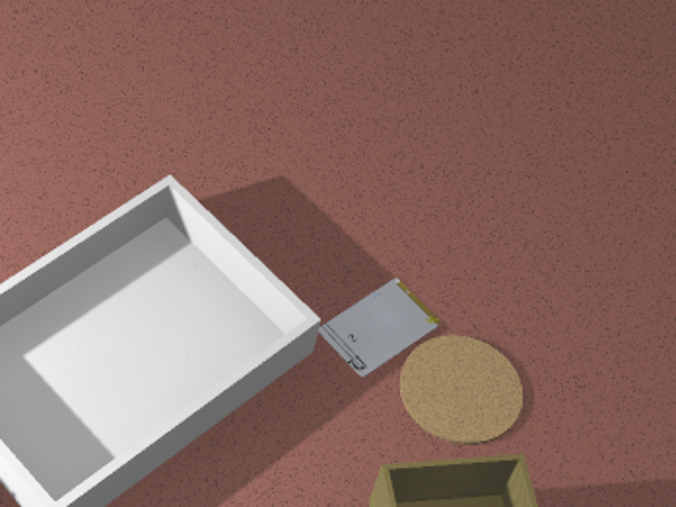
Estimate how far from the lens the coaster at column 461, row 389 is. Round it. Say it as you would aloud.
four feet

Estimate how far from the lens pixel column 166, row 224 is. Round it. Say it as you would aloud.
four feet

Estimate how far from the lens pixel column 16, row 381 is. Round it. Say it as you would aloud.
four feet

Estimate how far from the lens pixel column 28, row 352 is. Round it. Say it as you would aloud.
four feet

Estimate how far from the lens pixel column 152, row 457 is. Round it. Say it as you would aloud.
four feet

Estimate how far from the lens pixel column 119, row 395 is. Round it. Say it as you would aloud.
four feet

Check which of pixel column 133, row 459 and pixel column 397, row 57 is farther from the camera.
pixel column 397, row 57

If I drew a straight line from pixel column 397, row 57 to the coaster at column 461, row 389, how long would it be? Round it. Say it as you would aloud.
one foot

